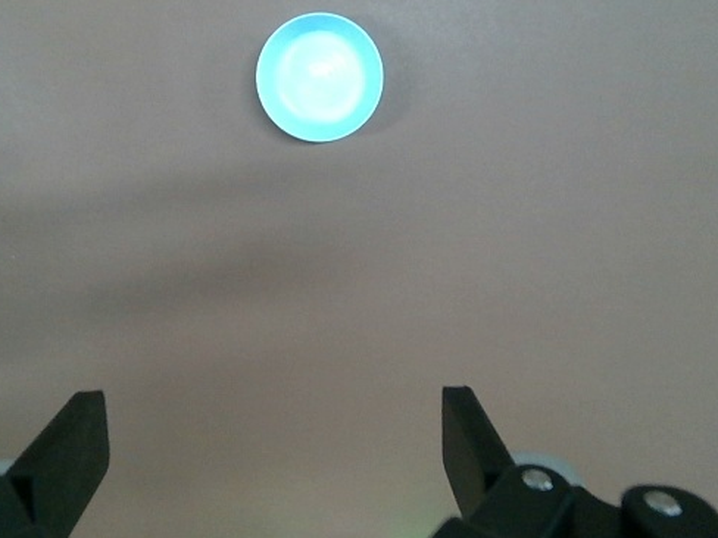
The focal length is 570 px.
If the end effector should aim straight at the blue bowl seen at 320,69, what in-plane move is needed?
right: 0.022 m and up: 0.132 m
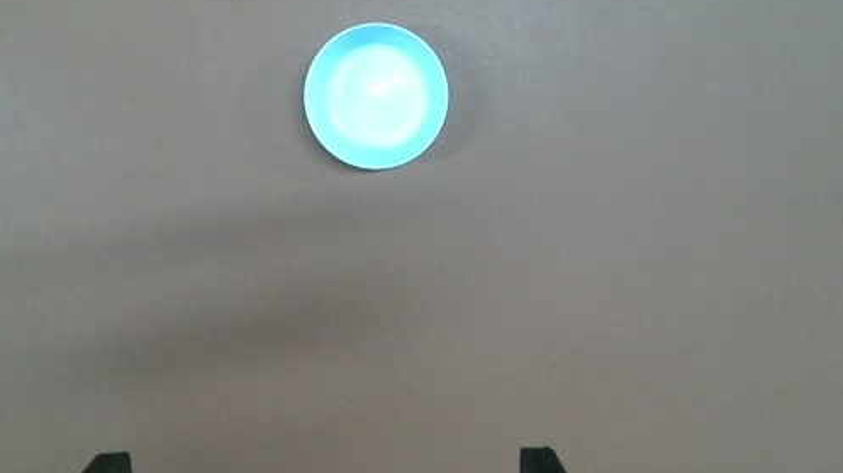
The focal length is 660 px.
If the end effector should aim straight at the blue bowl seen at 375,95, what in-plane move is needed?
right: 0.019 m and up: 0.121 m
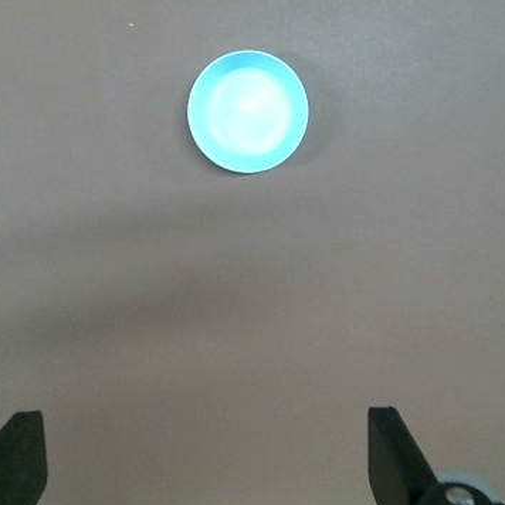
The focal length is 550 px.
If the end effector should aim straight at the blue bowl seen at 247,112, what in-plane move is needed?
right: 0.019 m and up: 0.121 m
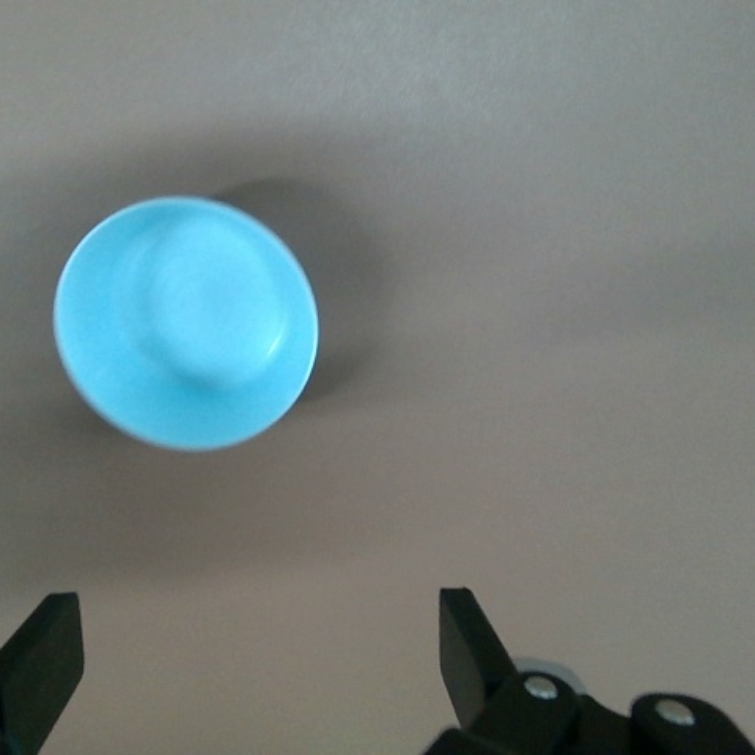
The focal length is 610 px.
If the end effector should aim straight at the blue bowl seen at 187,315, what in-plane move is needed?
left: 0.047 m and up: 0.075 m
